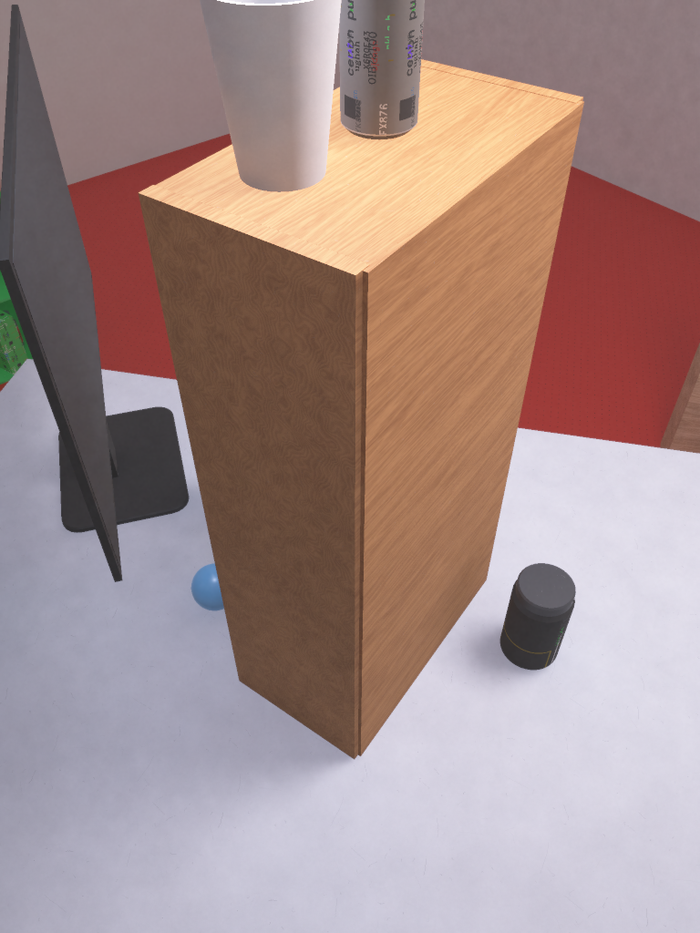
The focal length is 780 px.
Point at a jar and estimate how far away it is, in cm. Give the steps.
Pixel: (538, 616)
Opposite edges: (508, 606), (566, 626)
Apparent span = √((566 - 508)² + (626 - 606)²) = 61 px
Actual span ≈ 6.3 cm
Depth = focal length · actual span / apparent span = 780 · 6.3 / 61 = 80.6 cm
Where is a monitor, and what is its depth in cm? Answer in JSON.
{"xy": [69, 332], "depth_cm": 80.9}
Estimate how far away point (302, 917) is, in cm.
72.3
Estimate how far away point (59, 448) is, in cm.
114.3
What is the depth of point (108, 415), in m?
1.208
